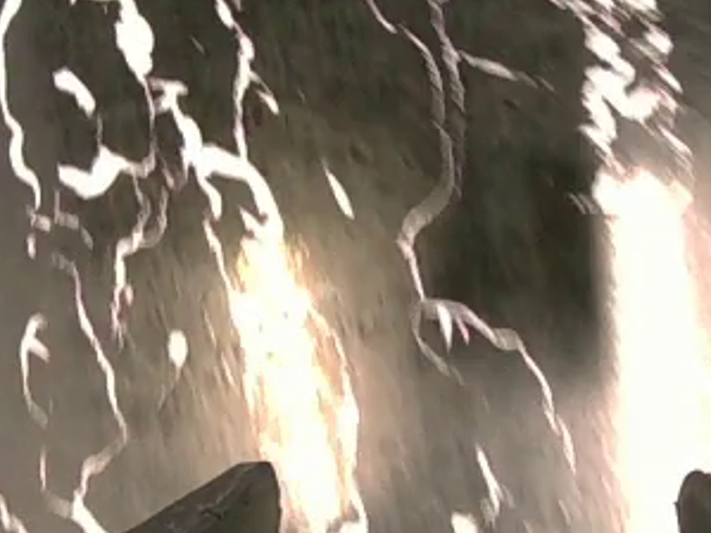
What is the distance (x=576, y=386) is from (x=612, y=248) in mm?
37

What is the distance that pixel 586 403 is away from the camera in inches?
9.30

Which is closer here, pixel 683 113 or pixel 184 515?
pixel 184 515

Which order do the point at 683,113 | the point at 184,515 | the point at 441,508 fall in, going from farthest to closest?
the point at 441,508 > the point at 683,113 > the point at 184,515

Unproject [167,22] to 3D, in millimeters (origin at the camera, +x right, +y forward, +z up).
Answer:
(-44, 239, 58)

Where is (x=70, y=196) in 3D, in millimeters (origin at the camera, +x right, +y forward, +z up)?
(-71, 249, 17)

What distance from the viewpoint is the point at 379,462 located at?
0.247m

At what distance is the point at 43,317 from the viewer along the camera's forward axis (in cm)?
25.5

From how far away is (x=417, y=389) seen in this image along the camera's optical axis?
0.795ft

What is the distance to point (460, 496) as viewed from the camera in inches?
9.64

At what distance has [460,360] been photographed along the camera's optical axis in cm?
24.0

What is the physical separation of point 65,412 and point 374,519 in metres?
0.087

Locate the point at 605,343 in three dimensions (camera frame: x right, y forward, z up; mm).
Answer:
(64, 233, -20)

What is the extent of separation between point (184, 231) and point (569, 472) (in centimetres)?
11.8

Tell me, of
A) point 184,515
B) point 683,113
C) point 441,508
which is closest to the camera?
point 184,515

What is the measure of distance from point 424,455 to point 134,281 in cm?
8.8

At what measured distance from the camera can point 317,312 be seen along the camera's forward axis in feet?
0.799

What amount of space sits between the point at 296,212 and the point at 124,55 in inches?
2.17

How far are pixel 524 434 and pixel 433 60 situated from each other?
0.097 m

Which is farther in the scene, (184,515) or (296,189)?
(296,189)

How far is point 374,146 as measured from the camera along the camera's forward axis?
236 mm

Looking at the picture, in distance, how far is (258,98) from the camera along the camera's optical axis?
0.238 metres
